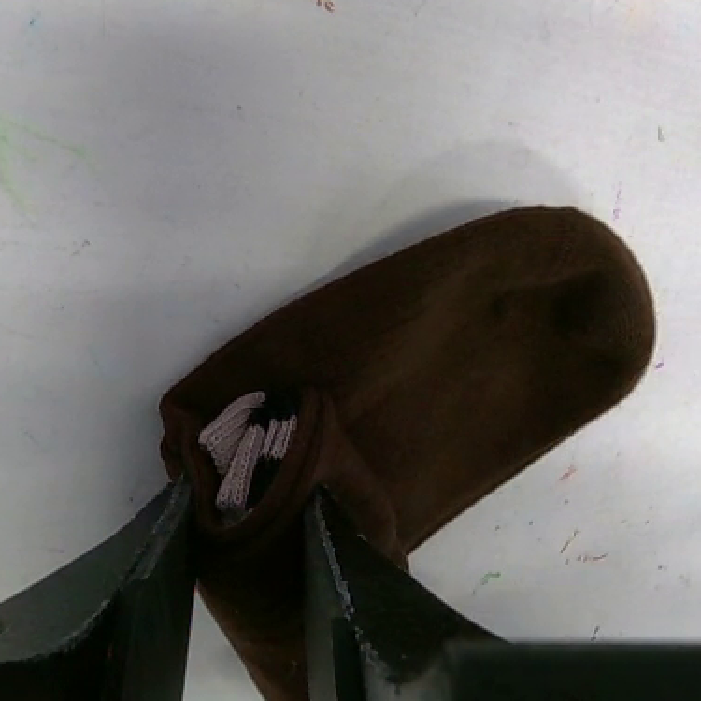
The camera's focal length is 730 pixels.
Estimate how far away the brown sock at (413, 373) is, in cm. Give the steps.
Real span ≈ 10.9 cm
Edge pixels: (208, 606), (558, 209)
Apparent span = √((558 − 208)² + (606 − 209)²) = 529 px
Depth = focal length × real span / apparent span = 730 × 10.9 / 529 = 15.0 cm
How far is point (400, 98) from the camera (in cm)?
14.7
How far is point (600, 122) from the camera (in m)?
0.170
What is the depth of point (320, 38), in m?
0.135
